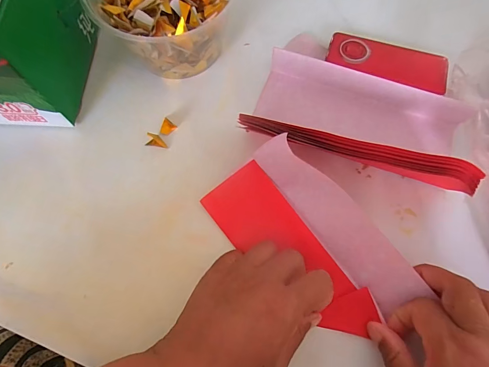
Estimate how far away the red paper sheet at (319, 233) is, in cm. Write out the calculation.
Edges: (244, 165), (382, 322)
Physical span ≈ 17.3 cm
Span in pixels = sqrt((382 - 244)^2 + (322 - 165)^2) = 209 px
Focal length ≈ 310 px
Depth = focal length * physical span / span in pixels = 310 * 17.3 / 209 = 25.7 cm
